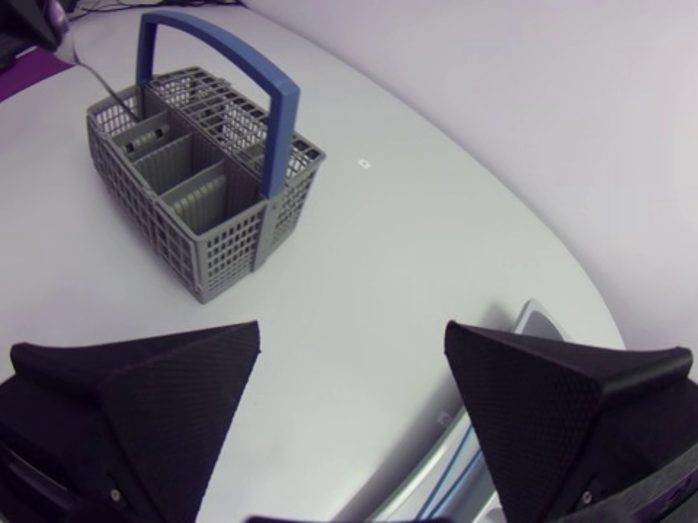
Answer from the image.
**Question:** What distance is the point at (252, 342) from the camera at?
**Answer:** 10 centimeters.

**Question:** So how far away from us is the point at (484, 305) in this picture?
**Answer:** 42 centimeters.

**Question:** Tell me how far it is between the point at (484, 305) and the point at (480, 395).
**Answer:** 37 centimeters.

